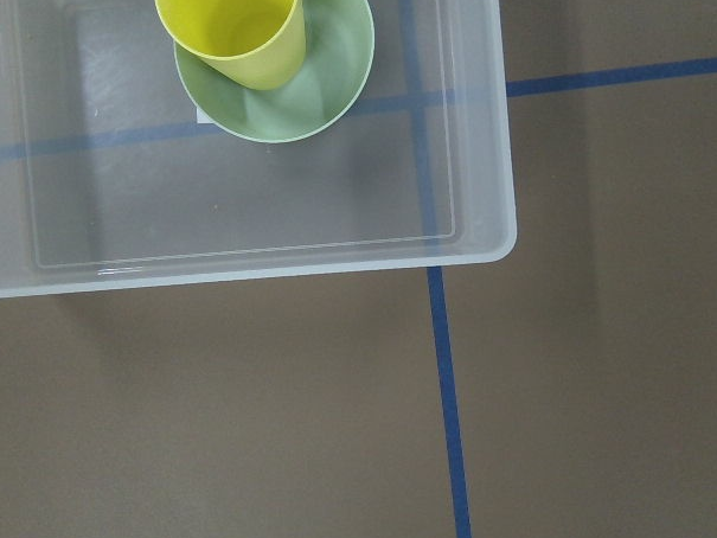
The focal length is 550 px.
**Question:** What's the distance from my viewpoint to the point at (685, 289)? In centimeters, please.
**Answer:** 36.5cm, roughly.

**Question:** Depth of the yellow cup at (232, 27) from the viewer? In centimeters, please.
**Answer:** Approximately 36.2cm.

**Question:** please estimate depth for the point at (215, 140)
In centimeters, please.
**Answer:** It's about 37.6cm away.

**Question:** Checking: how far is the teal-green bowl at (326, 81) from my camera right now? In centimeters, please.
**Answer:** About 37.0cm.

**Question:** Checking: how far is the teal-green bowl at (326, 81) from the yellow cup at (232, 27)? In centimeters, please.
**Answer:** approx 6.9cm

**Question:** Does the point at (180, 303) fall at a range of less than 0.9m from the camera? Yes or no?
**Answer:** yes

